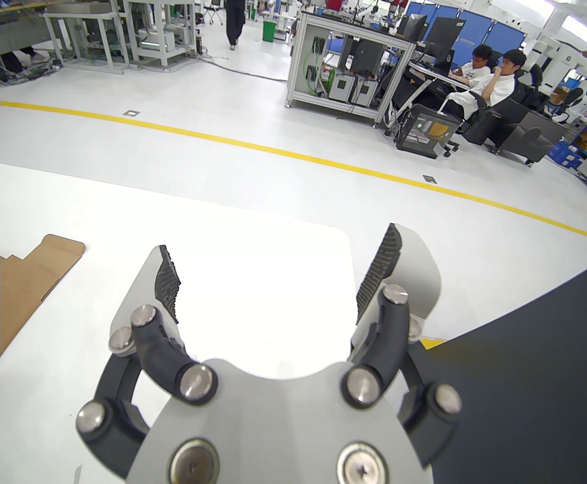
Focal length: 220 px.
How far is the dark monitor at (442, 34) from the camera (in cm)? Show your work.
True span ≈ 23.3 cm
Edges: (438, 44), (451, 18)
Apparent span = √((451 - 438)² + (44 - 18)²) = 29 px
Depth = focal length × true span / apparent span = 220 × 23.3 / 29 = 176.8 cm
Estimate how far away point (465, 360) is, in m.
0.65
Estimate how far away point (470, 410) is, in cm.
54.6
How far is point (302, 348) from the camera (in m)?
0.29
